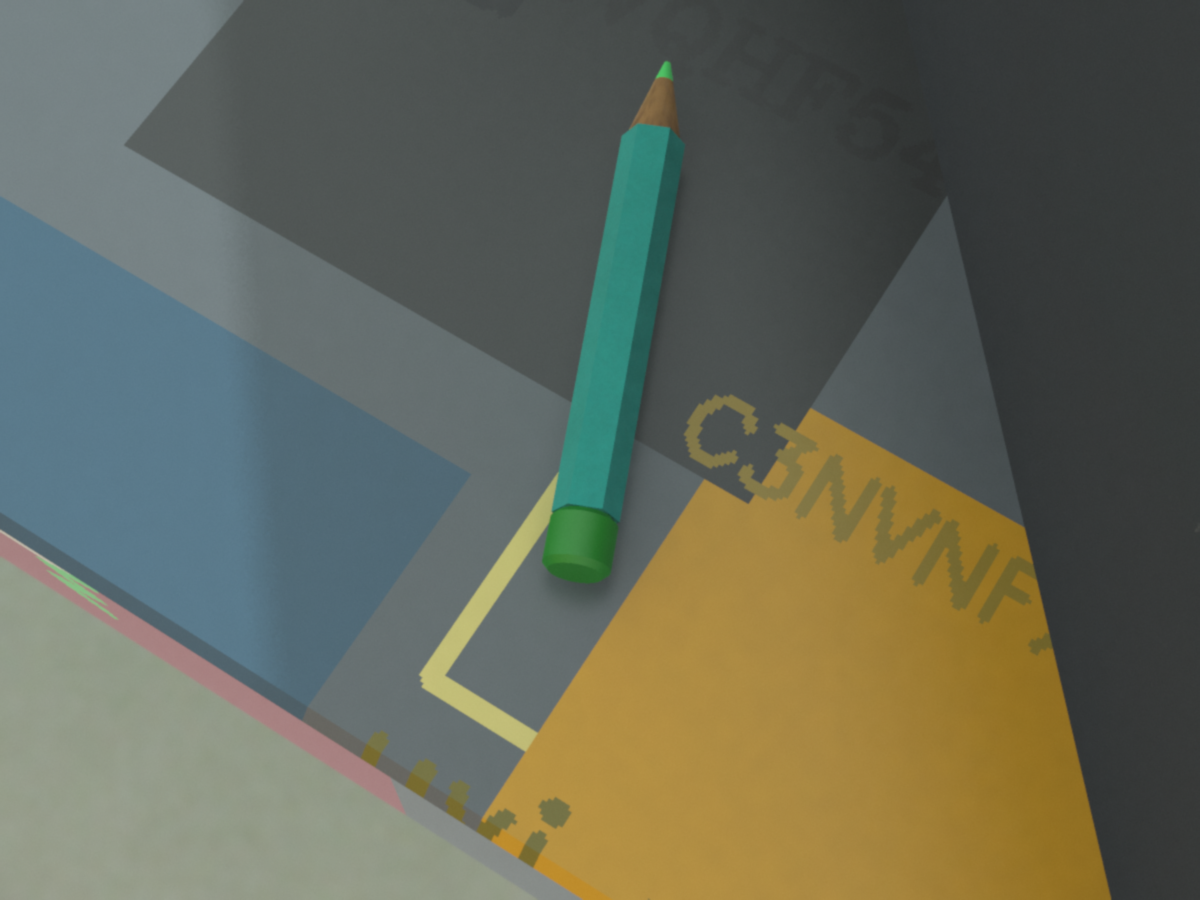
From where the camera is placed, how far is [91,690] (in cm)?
95.7

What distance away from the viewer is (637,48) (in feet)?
1.124

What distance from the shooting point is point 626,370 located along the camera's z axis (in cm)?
30.8

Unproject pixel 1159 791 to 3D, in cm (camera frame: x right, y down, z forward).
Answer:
(7.2, 4.4, 25.8)

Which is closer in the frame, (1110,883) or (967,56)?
(1110,883)

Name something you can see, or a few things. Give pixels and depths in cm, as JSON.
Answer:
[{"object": "pencil", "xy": [616, 343], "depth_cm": 31.0}]

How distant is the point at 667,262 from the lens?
327 millimetres

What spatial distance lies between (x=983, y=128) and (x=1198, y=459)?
9.1 centimetres

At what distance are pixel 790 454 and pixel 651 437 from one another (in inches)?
0.86

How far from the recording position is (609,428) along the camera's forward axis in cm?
30.5

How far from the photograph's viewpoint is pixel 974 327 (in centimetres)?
32.2

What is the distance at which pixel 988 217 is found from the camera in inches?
12.07

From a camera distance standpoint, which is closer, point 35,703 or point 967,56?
point 967,56

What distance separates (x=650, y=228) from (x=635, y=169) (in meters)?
0.011

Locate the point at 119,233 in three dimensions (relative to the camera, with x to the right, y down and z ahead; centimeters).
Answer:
(-7.9, -3.6, 32.9)

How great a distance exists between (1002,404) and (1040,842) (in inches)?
2.66

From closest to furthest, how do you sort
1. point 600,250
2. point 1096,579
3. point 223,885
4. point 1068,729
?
point 1096,579 → point 1068,729 → point 600,250 → point 223,885

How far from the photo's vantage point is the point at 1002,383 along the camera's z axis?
31.1 centimetres
